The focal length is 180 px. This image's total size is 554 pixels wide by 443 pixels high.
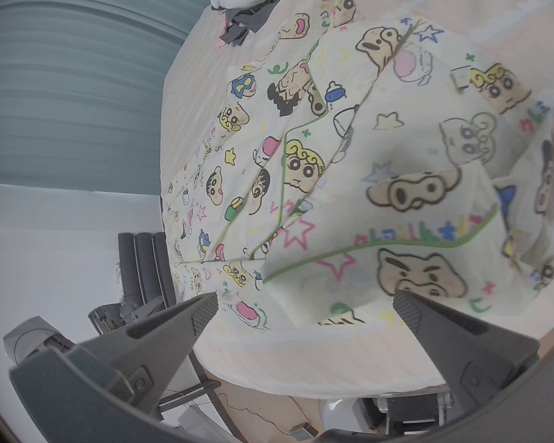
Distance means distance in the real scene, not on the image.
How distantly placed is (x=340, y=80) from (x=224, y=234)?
216 mm

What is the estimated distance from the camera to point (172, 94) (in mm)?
600

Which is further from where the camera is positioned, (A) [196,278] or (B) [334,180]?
(A) [196,278]

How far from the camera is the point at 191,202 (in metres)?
0.32

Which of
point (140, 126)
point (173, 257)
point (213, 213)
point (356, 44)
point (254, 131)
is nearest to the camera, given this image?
point (356, 44)

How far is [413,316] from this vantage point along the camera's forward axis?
65 mm

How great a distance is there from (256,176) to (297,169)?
6.1 cm

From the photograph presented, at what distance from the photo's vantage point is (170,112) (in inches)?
22.67

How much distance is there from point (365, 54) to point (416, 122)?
0.07 meters

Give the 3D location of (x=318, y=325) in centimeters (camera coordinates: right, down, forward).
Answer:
(3.5, 9.4, 15.3)

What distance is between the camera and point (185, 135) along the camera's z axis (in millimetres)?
414

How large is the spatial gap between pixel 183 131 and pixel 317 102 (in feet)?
1.37

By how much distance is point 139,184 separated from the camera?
178.1 centimetres

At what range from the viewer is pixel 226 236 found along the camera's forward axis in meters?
0.24

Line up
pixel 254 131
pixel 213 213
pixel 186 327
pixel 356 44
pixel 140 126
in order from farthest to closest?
1. pixel 140 126
2. pixel 213 213
3. pixel 254 131
4. pixel 356 44
5. pixel 186 327

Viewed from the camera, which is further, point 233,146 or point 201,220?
point 201,220

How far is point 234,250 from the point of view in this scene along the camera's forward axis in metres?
0.23

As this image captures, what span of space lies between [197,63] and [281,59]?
0.49 metres

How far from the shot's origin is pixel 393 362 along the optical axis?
10.8 cm

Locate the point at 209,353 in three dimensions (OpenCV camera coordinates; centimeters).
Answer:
(-14.2, 26.9, 32.8)

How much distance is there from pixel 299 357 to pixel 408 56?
0.30m

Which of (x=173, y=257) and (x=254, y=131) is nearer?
(x=254, y=131)

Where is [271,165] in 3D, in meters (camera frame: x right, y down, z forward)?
(-0.006, -0.053, 0.174)
